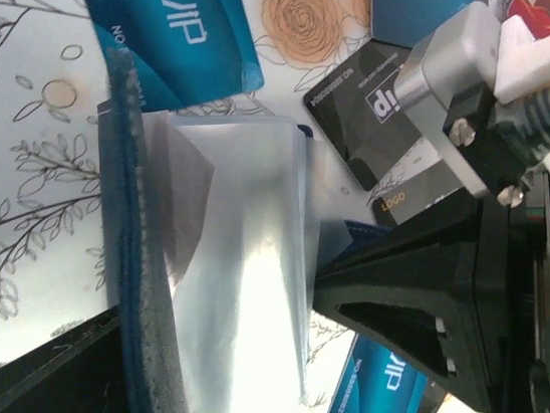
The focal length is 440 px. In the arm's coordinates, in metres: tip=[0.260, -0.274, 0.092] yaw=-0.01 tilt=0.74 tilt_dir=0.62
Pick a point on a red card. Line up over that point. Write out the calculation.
Red card: at (538, 3)
Spot straight below the gripper: (217, 258)
Error right in the picture ≈ 0.202 m
Error up in the picture ≈ 0.131 m
Picture right, in the arm's axes = (cos(yaw), sin(yaw)) = (cos(-0.01), sin(-0.01)) = (1.000, -0.010)
Picture up, in the arm's axes = (-sin(yaw), cos(yaw)) = (0.010, 1.000)
Move = error right * picture right + error up * picture up = 0.202 * (1.000, -0.010) + 0.131 * (0.010, 1.000) = (0.203, 0.129) m
Target = tip + move = (0.260, -0.274) + (0.203, 0.129) = (0.463, -0.145) m
Length of the move = sqrt(0.203^2 + 0.129^2) = 0.241 m
Lined up before moving (within 0.02 m)? 0.241 >= 0.02, so no
